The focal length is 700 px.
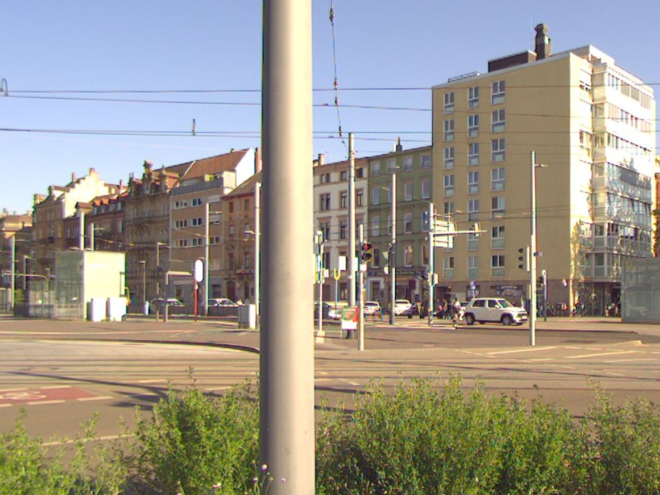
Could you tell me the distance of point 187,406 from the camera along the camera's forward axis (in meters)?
9.56

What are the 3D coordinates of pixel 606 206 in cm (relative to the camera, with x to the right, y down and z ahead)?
(2604, -381, 6473)

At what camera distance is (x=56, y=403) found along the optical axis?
9840 mm

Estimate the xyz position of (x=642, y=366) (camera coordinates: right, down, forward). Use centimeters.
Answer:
(670, 243, 1445)

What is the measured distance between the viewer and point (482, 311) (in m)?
41.0

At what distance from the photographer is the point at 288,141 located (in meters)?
3.60

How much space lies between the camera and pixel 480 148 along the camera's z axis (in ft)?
225

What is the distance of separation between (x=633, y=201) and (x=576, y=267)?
1245 cm

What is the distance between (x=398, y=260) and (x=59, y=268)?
38540 millimetres

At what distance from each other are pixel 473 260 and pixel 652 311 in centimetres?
2509

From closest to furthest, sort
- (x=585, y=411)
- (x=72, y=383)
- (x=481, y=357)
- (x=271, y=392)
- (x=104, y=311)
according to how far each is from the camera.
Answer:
(x=585, y=411)
(x=271, y=392)
(x=72, y=383)
(x=481, y=357)
(x=104, y=311)

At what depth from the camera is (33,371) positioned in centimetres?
1391

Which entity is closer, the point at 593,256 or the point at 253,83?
the point at 253,83

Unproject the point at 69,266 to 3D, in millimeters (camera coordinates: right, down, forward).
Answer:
(-16125, 1208, 45414)

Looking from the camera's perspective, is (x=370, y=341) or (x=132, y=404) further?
(x=370, y=341)

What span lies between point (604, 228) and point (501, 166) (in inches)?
440

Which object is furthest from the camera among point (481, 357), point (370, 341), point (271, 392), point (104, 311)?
point (104, 311)

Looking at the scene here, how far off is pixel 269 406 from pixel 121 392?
269cm

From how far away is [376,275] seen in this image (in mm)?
77926

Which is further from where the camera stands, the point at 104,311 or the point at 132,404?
the point at 104,311

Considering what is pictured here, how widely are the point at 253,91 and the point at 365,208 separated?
250 feet

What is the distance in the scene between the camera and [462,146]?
7024 cm

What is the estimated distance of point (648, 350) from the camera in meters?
18.6
